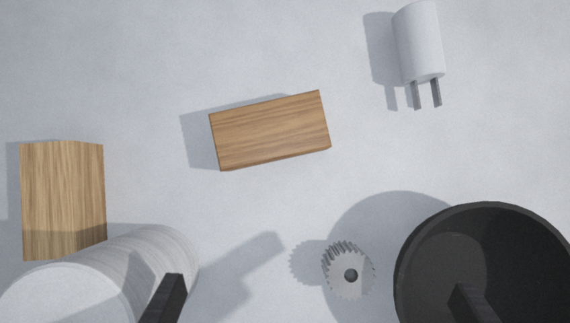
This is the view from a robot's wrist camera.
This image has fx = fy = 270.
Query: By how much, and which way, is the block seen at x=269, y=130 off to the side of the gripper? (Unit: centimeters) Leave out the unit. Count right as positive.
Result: -2.3
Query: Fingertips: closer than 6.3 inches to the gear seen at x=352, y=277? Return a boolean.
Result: True
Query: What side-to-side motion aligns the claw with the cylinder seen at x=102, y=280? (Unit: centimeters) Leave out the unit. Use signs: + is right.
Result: -8.0
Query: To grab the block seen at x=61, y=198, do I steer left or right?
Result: left
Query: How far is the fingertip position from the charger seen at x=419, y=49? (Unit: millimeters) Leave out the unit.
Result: 141
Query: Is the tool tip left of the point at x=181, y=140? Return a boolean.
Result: False
